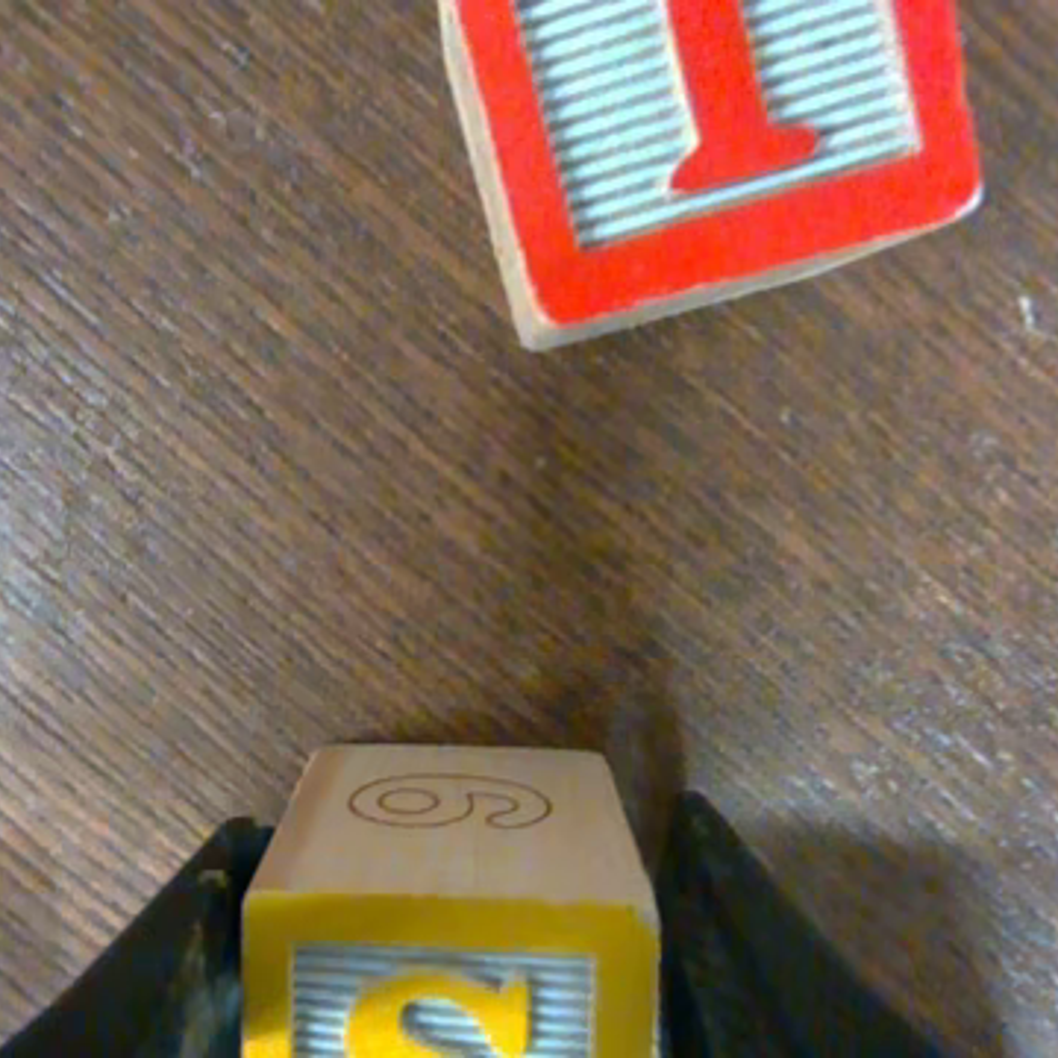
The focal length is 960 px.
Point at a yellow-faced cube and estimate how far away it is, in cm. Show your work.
Pixel: (448, 909)
Endpoints: (248, 902), (650, 902)
Span in pixels = 650 - 248 = 402 px
Actual span: about 2.9 cm
Depth = focal length * actual span / span in pixels = 960 * 2.9 / 402 = 6.9 cm
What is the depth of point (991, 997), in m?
0.100
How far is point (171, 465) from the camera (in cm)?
9.8
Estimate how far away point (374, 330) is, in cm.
9.5
